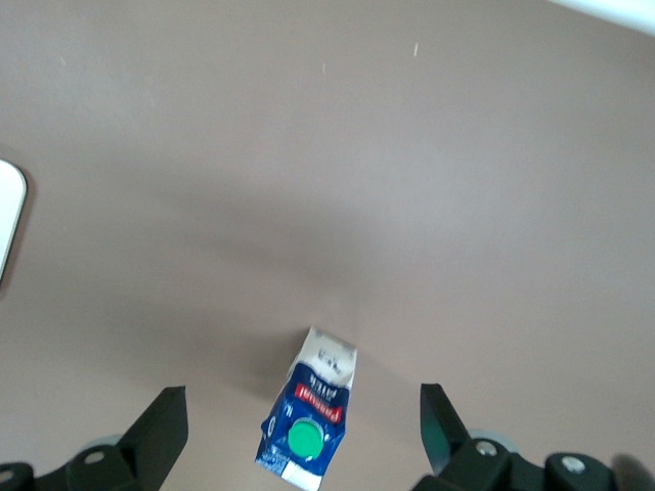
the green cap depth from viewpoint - 0.387m.
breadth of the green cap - 0.034m.
